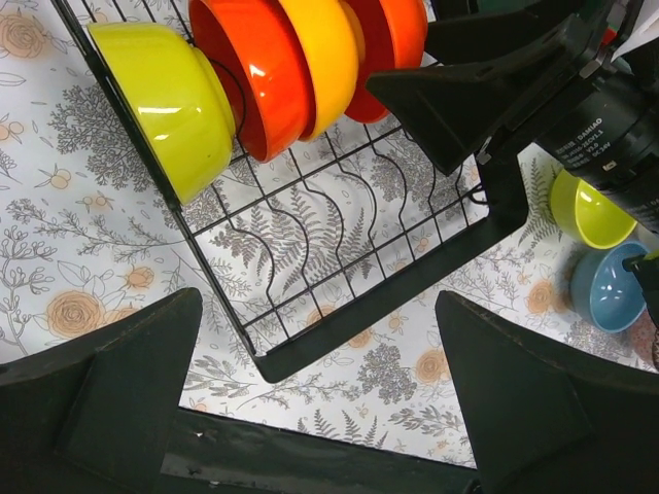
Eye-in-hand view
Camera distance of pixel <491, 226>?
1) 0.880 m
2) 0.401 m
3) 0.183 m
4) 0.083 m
2)
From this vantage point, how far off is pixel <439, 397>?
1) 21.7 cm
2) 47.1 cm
2)
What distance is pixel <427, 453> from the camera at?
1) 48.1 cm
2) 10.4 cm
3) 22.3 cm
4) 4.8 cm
1)
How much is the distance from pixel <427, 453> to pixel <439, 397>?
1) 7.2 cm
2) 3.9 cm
1)
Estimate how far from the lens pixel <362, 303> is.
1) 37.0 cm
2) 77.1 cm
1)
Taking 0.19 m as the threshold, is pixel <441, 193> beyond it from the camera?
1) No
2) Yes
2)
